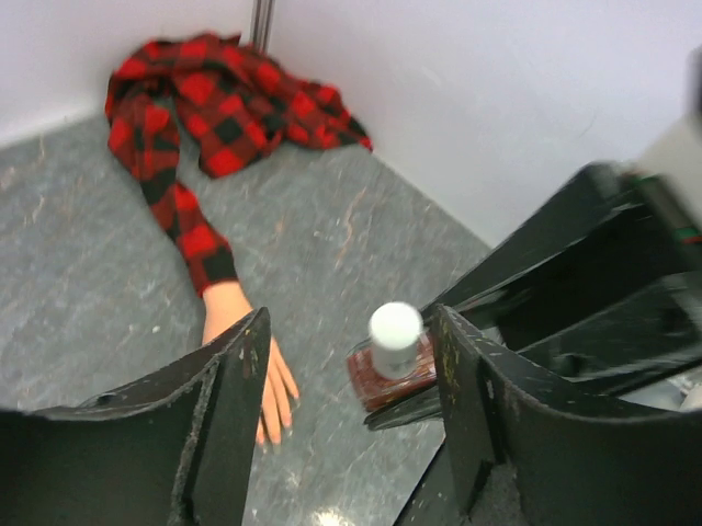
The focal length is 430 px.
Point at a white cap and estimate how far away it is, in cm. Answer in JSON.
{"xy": [396, 326], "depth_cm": 13.1}
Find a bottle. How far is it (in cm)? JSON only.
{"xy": [391, 366], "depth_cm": 14.2}
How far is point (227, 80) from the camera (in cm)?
71.0
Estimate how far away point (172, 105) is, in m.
0.69
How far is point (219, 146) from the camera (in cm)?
64.4
